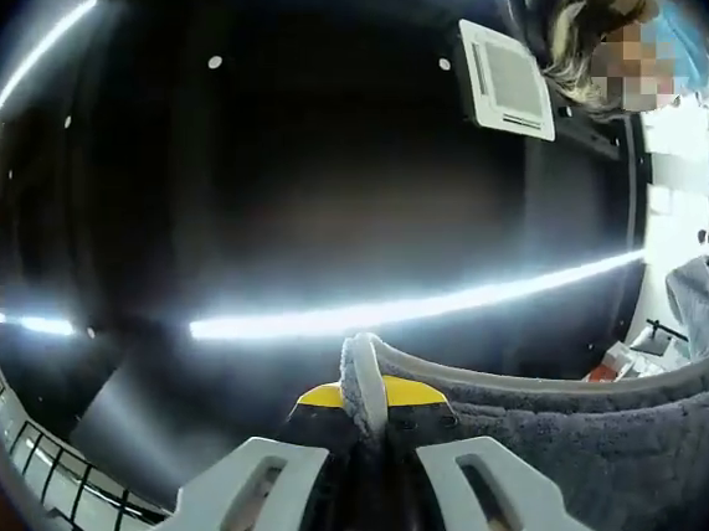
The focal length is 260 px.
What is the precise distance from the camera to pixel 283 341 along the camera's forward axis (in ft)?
5.775

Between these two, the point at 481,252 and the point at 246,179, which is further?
the point at 481,252

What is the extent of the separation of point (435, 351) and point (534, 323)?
1254 millimetres

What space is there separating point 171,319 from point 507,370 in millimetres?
3234

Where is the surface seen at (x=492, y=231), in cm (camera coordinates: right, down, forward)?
(108.4, -26.9, 185.6)

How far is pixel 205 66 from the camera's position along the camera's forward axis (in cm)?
110.4

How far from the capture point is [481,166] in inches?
66.08

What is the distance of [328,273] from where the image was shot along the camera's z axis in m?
1.712

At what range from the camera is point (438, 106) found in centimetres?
148.8

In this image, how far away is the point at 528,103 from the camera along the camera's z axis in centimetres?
146.5

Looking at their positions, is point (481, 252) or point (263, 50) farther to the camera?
point (481, 252)

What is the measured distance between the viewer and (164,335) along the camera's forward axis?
62.57 inches

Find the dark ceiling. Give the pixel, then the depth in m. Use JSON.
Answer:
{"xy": [276, 176], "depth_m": 1.476}

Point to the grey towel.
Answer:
(586, 424)

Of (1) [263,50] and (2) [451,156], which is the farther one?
(2) [451,156]

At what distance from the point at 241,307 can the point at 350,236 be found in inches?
34.83

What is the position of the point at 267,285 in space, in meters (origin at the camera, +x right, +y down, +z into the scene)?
(-0.572, 0.134, 1.658)

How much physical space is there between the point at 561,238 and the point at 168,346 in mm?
3716

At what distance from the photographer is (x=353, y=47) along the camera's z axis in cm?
125.6
